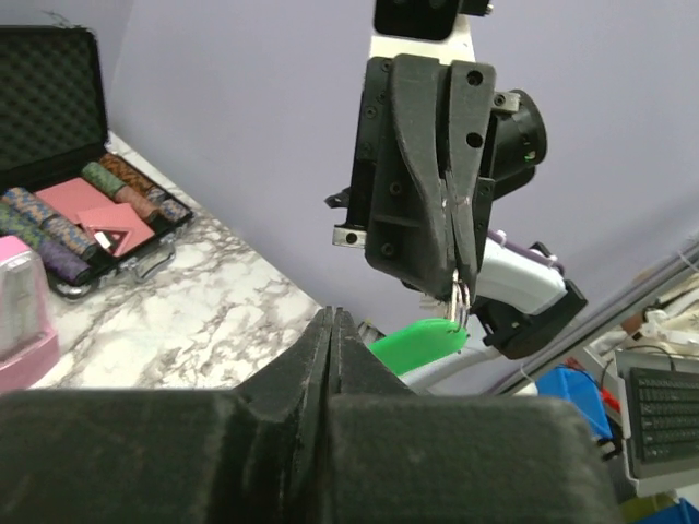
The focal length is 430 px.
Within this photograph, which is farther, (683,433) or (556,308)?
(683,433)

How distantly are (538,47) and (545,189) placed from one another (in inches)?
8.43

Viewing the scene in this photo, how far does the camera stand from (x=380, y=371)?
3.57 inches

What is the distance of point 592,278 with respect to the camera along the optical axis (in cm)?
73.2

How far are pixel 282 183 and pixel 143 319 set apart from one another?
376mm

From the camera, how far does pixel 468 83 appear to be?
0.649 feet

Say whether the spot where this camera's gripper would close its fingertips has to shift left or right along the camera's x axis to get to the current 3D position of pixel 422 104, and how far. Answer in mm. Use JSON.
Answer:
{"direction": "right", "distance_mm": 38}

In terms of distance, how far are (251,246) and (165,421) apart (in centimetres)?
96.2

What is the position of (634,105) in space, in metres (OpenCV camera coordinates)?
(0.403, -0.232, 0.605)

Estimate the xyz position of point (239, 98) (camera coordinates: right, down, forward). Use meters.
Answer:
(-0.220, -0.328, 0.829)

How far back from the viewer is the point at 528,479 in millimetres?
29

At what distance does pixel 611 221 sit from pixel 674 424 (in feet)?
1.053

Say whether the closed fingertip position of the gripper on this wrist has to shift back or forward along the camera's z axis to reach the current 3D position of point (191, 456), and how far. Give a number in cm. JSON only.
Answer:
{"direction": "back", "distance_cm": 11.3}

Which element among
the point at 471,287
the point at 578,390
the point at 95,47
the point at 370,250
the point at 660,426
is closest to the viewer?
the point at 471,287

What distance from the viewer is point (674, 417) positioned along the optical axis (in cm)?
64.0

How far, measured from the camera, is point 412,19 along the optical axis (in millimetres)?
217

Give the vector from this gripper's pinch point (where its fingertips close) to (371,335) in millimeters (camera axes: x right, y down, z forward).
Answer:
(48, 130, 780)

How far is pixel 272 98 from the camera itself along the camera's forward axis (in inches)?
31.75

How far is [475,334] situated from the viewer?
1.842 ft

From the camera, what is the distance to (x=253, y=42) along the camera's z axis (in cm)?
77.2

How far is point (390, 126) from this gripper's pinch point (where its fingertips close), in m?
0.107

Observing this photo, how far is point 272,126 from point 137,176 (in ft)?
0.895

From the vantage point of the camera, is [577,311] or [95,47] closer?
[577,311]

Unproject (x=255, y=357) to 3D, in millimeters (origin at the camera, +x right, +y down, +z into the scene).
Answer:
(-168, 156, 737)

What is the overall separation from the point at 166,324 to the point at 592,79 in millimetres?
745

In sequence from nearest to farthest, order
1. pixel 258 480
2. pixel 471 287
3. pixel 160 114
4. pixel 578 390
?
pixel 258 480 < pixel 471 287 < pixel 160 114 < pixel 578 390
